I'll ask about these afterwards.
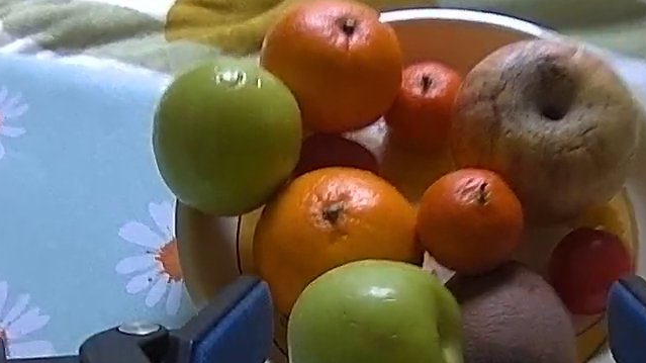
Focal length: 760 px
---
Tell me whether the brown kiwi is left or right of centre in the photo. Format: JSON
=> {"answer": "right"}
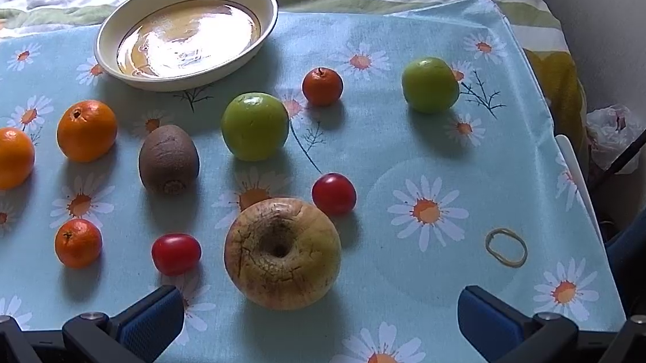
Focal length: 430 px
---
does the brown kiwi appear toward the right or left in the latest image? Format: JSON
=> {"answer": "left"}
